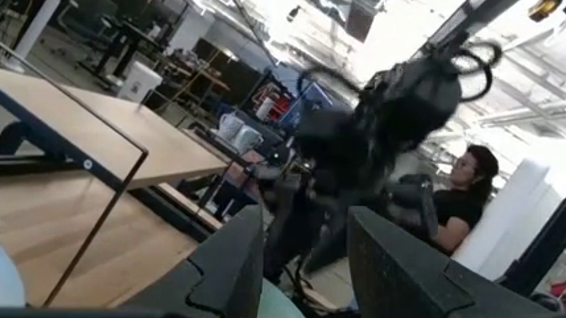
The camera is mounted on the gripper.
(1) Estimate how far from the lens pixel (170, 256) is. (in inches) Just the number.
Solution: 25.8
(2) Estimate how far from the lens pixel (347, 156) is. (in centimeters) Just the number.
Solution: 38.5
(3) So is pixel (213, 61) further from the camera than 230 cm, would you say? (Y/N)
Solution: Y
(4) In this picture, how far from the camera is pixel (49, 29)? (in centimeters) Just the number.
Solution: 427.3
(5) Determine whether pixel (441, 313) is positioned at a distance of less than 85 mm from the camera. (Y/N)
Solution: Y
